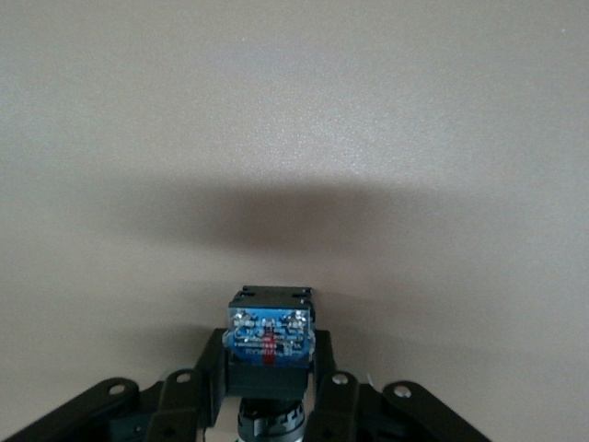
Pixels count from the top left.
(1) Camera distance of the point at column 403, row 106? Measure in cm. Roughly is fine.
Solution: That's 15 centimetres.
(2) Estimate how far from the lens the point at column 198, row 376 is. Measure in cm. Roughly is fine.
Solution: 12 centimetres or so.
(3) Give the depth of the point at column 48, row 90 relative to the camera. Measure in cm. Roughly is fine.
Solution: About 16 centimetres.
